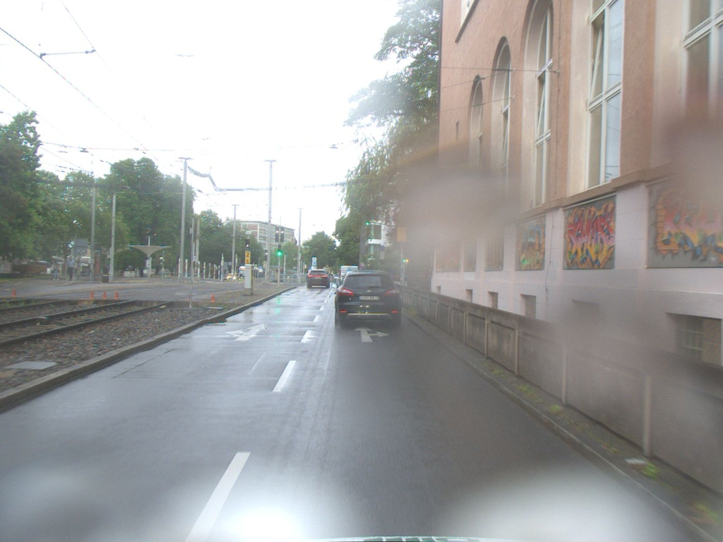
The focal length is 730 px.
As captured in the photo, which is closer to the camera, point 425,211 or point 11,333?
point 11,333

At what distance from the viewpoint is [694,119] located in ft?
34.9

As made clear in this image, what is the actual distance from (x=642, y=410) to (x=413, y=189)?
3861 centimetres

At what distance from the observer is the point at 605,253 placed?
41.3 ft

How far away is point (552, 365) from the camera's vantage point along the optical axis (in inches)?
326

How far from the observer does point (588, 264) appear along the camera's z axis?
44.2ft

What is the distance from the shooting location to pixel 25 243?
60.0 metres

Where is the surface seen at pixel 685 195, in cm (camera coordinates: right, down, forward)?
(436, -96, 968)

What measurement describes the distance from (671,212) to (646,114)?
1686mm

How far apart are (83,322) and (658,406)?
56.2ft

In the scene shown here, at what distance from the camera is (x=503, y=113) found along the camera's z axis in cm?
2316

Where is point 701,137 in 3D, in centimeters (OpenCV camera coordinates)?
(472, -177, 997)

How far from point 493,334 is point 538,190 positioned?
826 cm

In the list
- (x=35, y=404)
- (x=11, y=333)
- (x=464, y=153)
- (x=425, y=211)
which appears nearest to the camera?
(x=35, y=404)

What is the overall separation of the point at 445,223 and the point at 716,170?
24.1 meters

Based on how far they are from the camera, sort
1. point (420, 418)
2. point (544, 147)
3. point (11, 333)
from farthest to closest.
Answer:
point (544, 147) > point (11, 333) > point (420, 418)

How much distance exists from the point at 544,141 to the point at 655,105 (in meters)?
7.45

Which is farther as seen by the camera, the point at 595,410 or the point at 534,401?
the point at 534,401

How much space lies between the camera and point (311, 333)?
17339mm

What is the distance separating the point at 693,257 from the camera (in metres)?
9.40

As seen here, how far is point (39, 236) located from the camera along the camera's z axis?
237 feet

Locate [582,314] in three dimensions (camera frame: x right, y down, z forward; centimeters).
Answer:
(433, 80, 1415)

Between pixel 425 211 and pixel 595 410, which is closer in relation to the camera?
pixel 595 410
